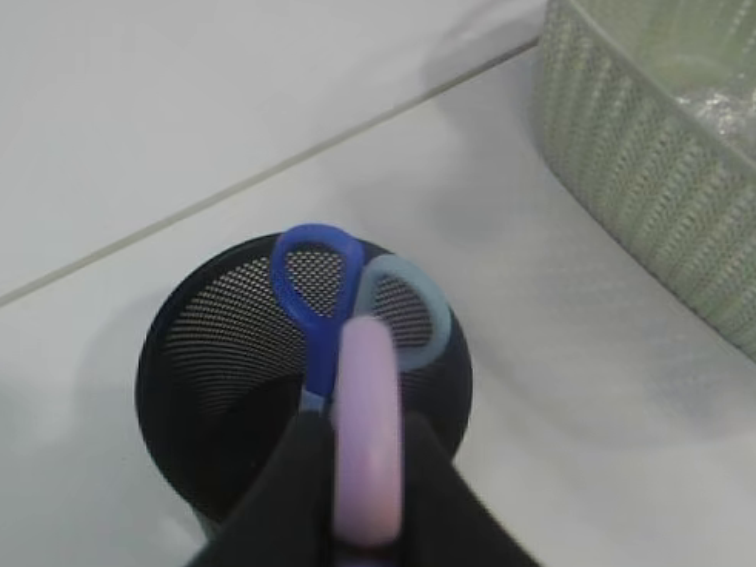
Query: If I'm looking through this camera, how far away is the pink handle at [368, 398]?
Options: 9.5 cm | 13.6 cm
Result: 9.5 cm
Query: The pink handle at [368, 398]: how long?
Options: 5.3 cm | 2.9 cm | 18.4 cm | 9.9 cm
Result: 2.9 cm
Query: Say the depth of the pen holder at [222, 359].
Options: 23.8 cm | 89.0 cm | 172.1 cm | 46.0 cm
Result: 23.8 cm
